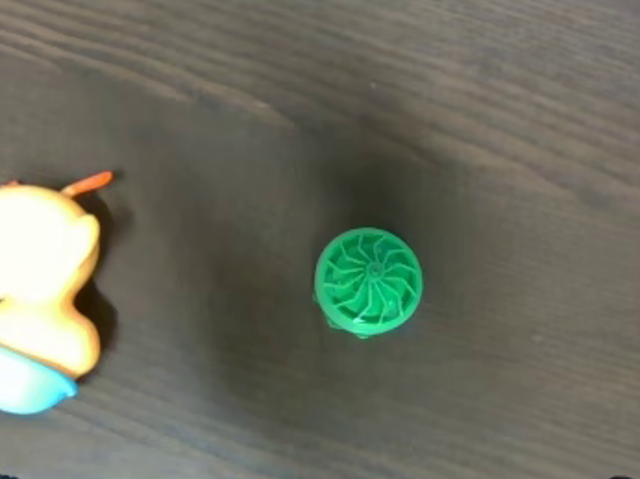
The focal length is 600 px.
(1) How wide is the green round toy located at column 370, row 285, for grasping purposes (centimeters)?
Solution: 5.1
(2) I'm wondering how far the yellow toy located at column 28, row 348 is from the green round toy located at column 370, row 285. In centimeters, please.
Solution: 15.2
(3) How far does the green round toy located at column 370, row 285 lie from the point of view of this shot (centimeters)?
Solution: 28.2
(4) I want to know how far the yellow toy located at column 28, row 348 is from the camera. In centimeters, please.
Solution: 25.0
